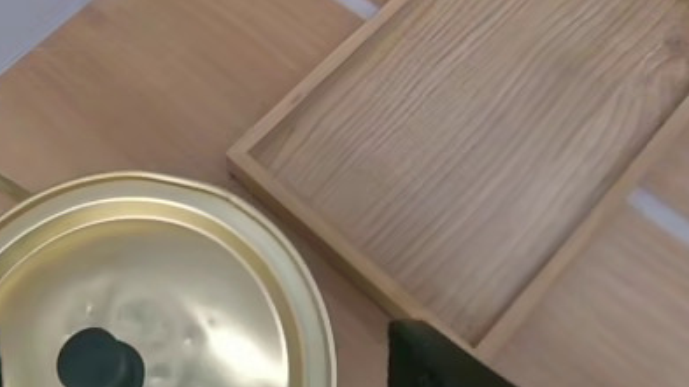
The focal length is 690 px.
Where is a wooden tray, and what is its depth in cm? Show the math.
Pixel: (461, 144)
Endpoints: (392, 0), (624, 195)
Size in pixels = sqrt((624 - 392)^2 + (195 - 0)^2) = 303 px
Actual size: about 15.6 cm
Distance = focal length * actual size / size in pixels = 690 * 15.6 / 303 = 35.5 cm
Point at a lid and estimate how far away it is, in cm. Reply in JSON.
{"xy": [158, 316], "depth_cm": 26.4}
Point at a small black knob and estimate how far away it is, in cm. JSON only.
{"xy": [100, 368], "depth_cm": 23.2}
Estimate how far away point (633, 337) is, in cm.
32.0
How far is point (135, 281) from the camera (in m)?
0.272
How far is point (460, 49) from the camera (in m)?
0.379
